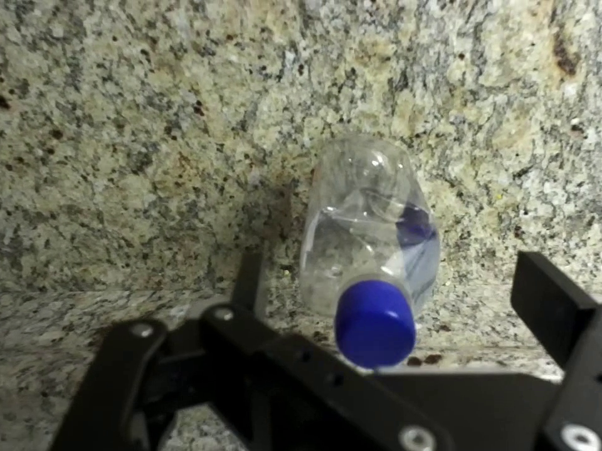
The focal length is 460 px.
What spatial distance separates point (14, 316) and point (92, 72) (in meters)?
0.197

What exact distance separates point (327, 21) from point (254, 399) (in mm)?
254

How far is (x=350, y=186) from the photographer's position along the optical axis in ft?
0.709

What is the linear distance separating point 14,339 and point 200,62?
0.235 metres

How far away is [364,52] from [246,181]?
0.394 feet

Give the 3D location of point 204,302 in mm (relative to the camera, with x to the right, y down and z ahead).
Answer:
(-75, 60, 358)

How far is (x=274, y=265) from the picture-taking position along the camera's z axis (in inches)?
14.32

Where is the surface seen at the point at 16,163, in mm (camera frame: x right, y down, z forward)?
(-210, -46, 343)

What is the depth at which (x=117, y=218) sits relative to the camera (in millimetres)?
356

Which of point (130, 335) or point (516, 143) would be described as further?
point (516, 143)

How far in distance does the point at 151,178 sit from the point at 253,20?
0.134 meters

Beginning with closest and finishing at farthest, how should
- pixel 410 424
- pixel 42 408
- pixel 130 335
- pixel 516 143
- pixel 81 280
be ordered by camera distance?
pixel 410 424, pixel 130 335, pixel 42 408, pixel 516 143, pixel 81 280

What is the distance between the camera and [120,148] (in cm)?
33.2

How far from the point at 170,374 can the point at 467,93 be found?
0.872 ft

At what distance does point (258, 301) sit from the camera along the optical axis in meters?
0.129

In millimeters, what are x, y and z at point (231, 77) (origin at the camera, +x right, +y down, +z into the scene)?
(-46, -99, 306)

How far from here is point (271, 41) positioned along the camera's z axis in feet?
0.969

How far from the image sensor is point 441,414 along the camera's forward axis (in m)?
0.084

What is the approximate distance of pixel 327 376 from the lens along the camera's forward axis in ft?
0.283

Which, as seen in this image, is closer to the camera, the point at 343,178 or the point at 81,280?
the point at 343,178

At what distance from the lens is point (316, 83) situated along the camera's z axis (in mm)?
304

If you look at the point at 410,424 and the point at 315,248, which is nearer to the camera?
the point at 410,424

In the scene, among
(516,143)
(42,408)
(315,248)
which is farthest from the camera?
(516,143)
